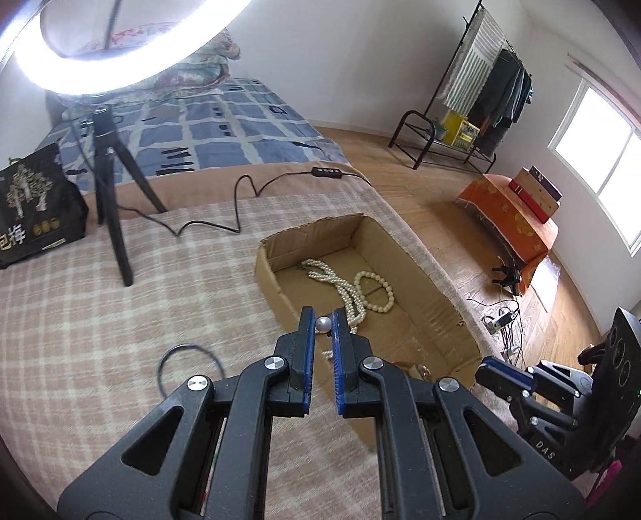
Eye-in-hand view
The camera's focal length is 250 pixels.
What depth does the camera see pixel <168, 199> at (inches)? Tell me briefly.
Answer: Close to 13.1 inches.
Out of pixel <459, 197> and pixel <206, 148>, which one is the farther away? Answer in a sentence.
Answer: Pixel <459, 197> is further away.
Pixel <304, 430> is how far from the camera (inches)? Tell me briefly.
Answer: Maybe 7.6 inches.
